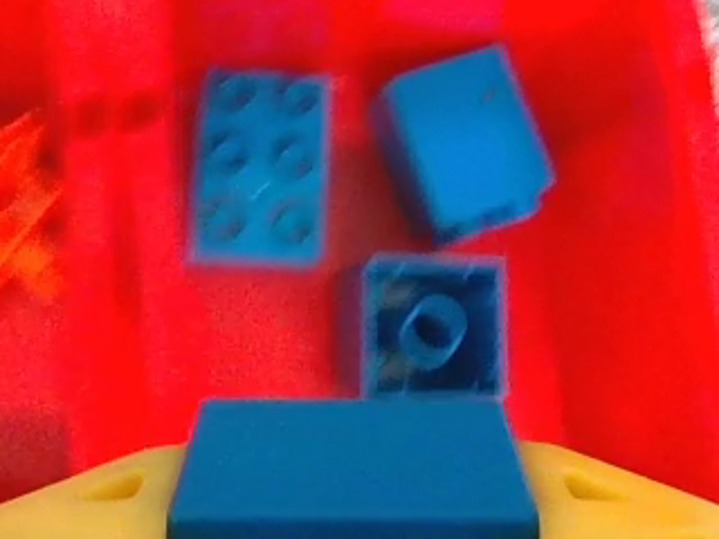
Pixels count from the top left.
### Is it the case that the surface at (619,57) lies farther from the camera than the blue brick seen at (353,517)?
Yes.

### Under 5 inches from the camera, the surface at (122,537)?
Yes.

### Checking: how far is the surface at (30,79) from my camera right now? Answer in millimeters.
Around 196 millimeters.

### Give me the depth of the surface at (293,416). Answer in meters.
Around 0.080 meters.

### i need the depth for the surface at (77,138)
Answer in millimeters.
Around 154 millimeters.

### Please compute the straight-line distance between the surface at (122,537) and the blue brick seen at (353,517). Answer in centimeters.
Around 2.0 centimeters.

